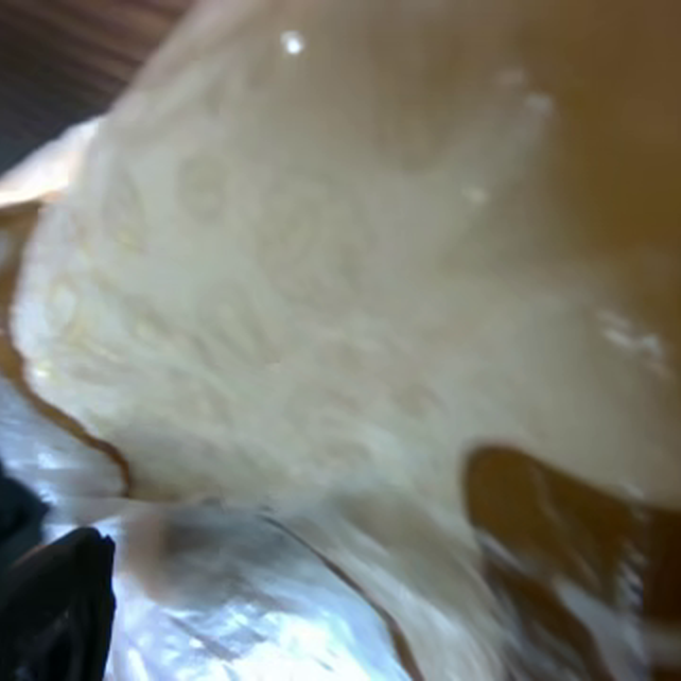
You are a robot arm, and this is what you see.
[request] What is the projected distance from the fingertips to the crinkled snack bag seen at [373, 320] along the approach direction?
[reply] ~1.7 centimetres
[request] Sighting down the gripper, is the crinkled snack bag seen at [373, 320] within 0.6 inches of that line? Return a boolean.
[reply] false
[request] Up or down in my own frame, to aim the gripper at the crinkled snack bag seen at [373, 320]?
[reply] up
